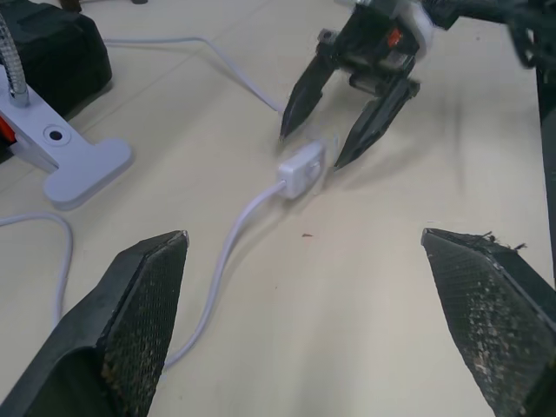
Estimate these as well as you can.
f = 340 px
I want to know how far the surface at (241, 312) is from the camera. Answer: around 20.6 centimeters
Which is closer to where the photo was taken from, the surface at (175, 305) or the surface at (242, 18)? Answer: the surface at (175, 305)
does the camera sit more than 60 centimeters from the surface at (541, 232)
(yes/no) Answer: no
